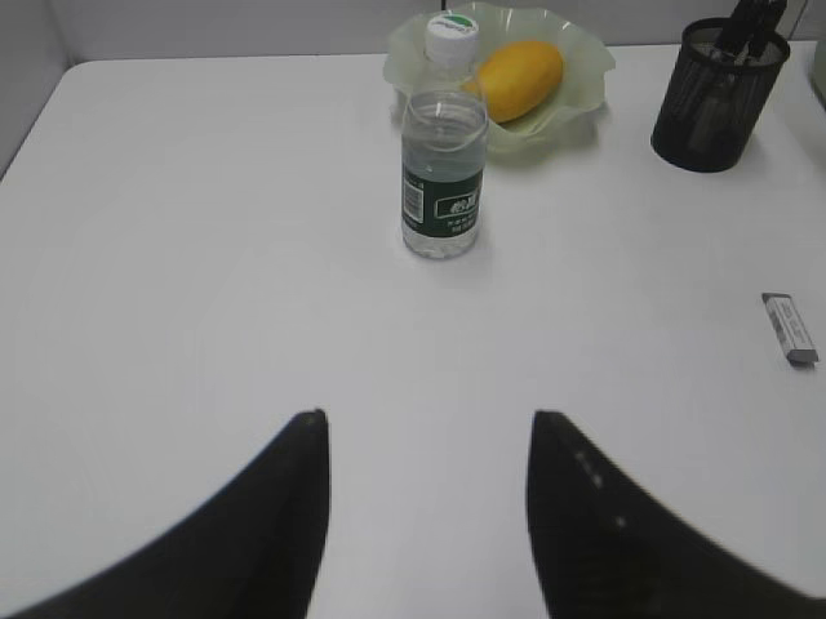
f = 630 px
My fingers vs the rectangular eraser: how far apart, left to right?
right 248 millimetres
whats the distance gripper tips -> the bottle
319 millimetres
Camera distance of the rectangular eraser?
422 millimetres
